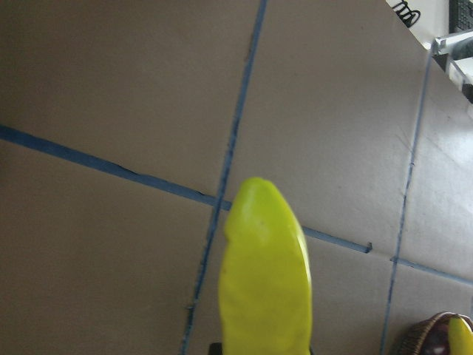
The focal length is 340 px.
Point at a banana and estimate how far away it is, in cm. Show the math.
Position in the image: (264, 293)
Edges: (221, 266), (308, 266)
Size in pixels = 308 - 221 = 87 px
Actual size: about 4.0 cm
Depth = focal length * actual size / size in pixels = 340 * 4.0 / 87 = 15.6 cm
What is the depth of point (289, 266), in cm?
15.2
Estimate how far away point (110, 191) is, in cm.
30.5
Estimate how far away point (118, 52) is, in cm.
30.5
